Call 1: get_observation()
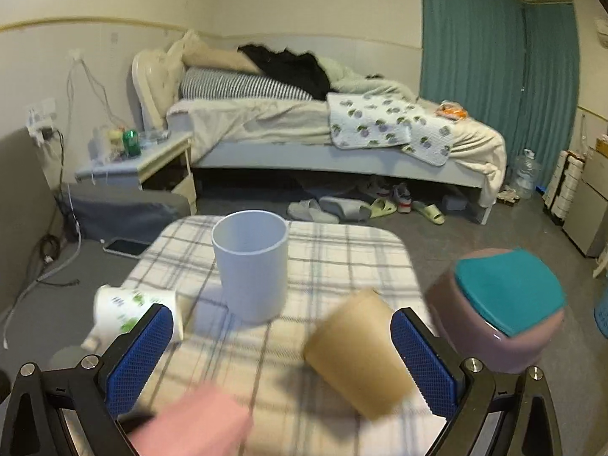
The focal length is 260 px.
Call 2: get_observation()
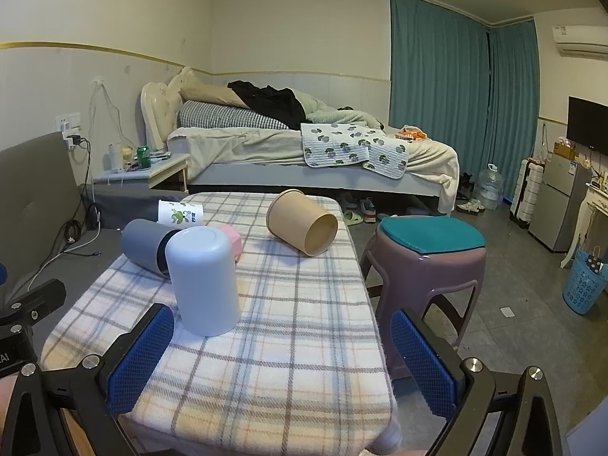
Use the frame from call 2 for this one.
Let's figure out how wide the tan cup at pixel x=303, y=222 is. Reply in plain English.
The breadth of the tan cup at pixel x=303, y=222 is about 7.8 centimeters.
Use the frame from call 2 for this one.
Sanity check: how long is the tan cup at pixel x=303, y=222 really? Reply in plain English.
Measured end to end, the tan cup at pixel x=303, y=222 is approximately 11.6 centimeters.
